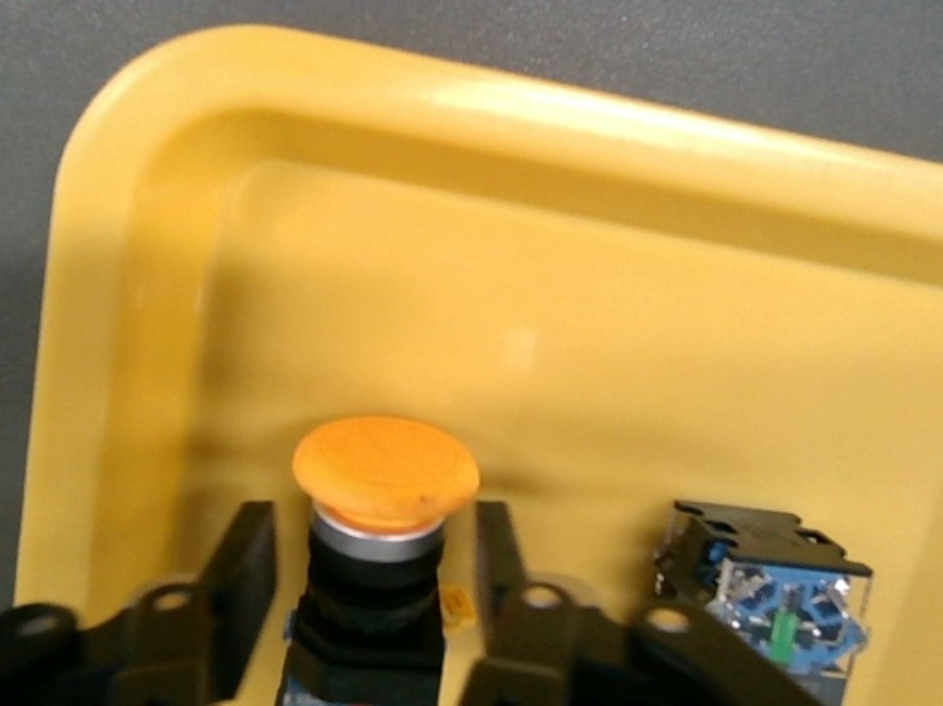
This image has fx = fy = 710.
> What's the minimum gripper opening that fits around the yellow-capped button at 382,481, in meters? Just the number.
0.038
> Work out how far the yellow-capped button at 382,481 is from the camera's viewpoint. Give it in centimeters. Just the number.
14.3
